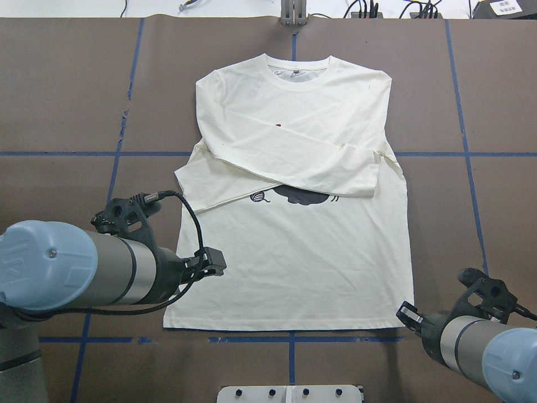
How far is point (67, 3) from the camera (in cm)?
120.1
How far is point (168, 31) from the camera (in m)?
1.021
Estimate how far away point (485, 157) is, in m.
0.900
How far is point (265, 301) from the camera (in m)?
0.781
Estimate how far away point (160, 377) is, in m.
0.732
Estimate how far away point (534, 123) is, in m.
0.934
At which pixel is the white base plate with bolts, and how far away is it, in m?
(323, 393), 0.710 m
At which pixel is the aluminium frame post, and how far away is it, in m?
(293, 12), 0.989 m
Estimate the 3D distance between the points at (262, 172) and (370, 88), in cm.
34.1
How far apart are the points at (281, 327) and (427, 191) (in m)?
0.430
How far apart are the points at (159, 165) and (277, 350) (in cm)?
48.1
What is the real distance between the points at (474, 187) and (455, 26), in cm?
46.2
